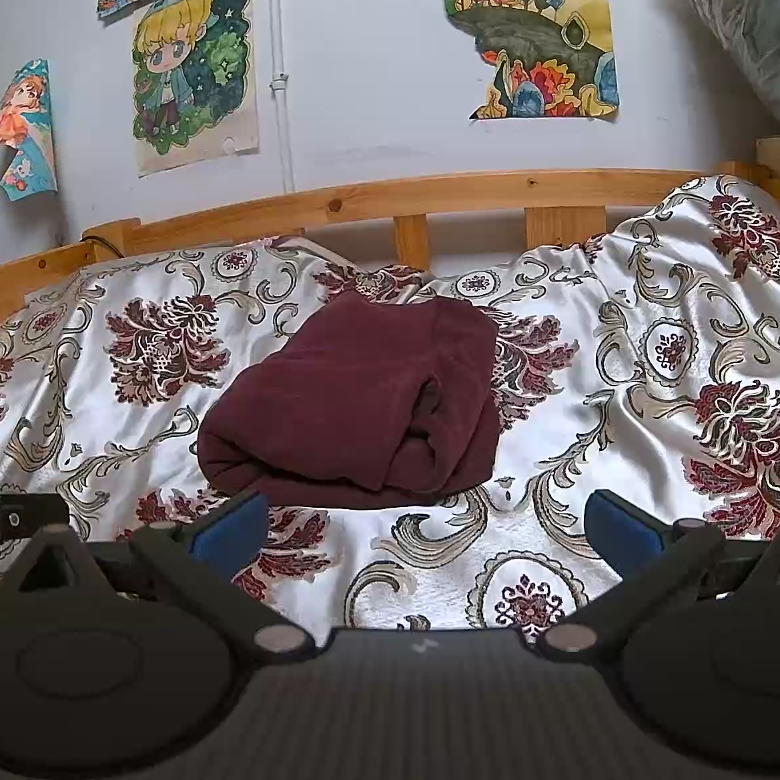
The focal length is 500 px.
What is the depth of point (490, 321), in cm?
42.6
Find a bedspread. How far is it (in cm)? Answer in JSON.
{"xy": [708, 359], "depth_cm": 36.5}
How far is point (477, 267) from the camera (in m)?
0.720
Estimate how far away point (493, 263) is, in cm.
71.4
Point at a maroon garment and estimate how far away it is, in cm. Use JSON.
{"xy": [374, 411], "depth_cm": 32.6}
